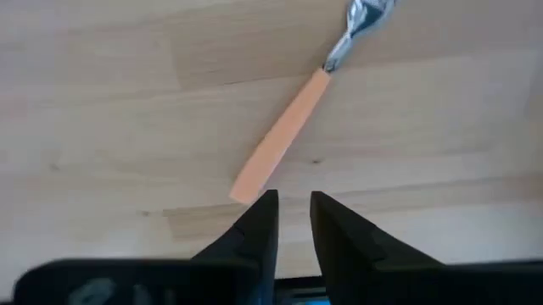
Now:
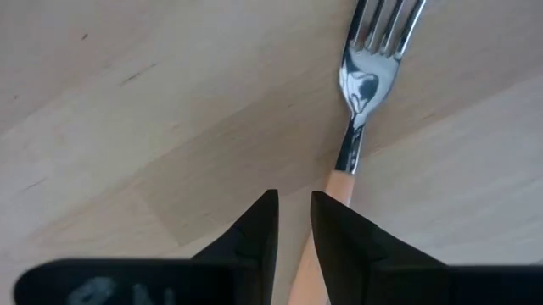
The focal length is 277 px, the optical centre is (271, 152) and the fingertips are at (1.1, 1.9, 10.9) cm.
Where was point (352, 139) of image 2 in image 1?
[340, 50]
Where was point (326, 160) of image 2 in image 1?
[316, 60]
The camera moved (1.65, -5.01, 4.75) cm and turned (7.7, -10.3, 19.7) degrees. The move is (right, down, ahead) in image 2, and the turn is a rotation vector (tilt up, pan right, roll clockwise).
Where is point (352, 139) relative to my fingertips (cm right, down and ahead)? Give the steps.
In image 1: (340, 50)
Lens distortion: small
Without the rotation = (340, 50) rotated by (-7.7, 10.3, -19.7) degrees = (357, 60)
Parallax in y = 60 - 139 = -79 px
Pixels from centre = 60 - 152 = -92 px
Depth = (focal length · move down - pixels from centre · move ahead) / parallax = (277 · (-5.01) - (-92) · 4.75) / (-79) = (-1387.77 - (-437)) / (-79) = -950.77 / (-79) = 12.0 cm
Right of the camera = (x - centre x) · depth / focal length = (352 - 271) · 12.0 / 277 = 3.5 cm
Down from the camera = (y - centre y) · depth / focal length = (139 - 152) · 12.0 / 277 = -0.6 cm
Offset = (right, down, depth) - fingertips = (3.5, -0.6, 12.0) - (1.1, 1.9, 10.9) = (2.4, -2.5, 1.1) cm
Between the fingers? no
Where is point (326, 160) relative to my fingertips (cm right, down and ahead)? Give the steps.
In image 1: (316, 60)
Lens distortion: small
Without the rotation = (316, 60) rotated by (-7.7, 10.3, -19.7) degrees = (337, 79)
Parallax in y = 79 - 160 = -81 px
Pixels from centre = 79 - 152 = -73 px
Depth = (focal length · move down - pixels from centre · move ahead) / parallax = (277 · (-5.01) - (-73) · 4.75) / (-81) = (-1387.77 - (-346.75)) / (-81) = -1041.02 / (-81) = 12.9 cm
Right of the camera = (x - centre x) · depth / focal length = (326 - 271) · 12.9 / 277 = 2.6 cm
Down from the camera = (y - centre y) · depth / focal length = (160 - 152) · 12.9 / 277 = 0.4 cm
Offset = (right, down, depth) - fingertips = (2.6, 0.4, 12.9) - (1.1, 1.9, 10.9) = (1.5, -1.5, 2.0) cm
Between the fingers? no
